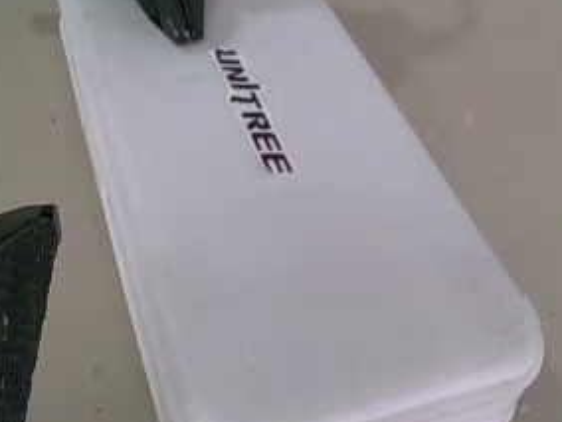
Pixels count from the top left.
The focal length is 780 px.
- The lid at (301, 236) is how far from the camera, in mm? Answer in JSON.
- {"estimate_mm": 196}
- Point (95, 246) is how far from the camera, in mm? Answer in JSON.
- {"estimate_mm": 220}
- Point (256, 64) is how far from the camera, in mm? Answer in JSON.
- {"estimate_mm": 241}
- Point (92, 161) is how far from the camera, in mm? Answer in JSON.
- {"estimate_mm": 242}
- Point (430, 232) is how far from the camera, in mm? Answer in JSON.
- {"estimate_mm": 202}
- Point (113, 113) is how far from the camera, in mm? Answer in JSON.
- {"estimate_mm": 222}
